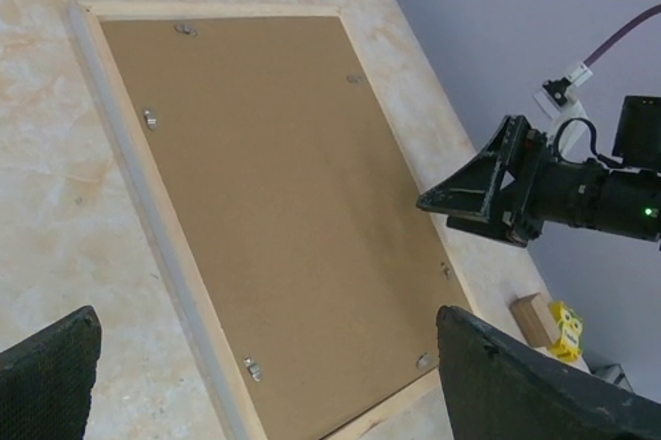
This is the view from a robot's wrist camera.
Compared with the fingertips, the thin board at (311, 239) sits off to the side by 4.1 centimeters right.
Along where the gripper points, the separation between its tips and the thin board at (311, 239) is 28.8 centimeters.
